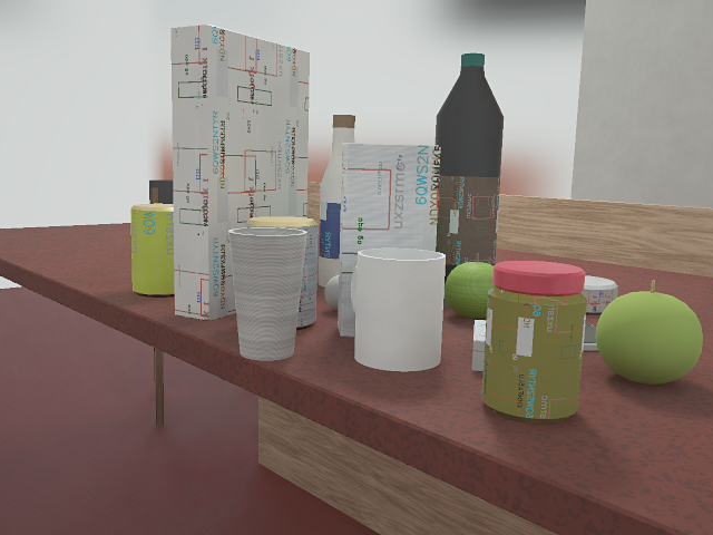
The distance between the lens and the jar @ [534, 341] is 17.4 inches.
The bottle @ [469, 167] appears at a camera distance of 33.9 inches.
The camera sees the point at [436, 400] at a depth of 19.5 inches.
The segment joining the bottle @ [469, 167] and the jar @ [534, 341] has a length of 17.9 inches.
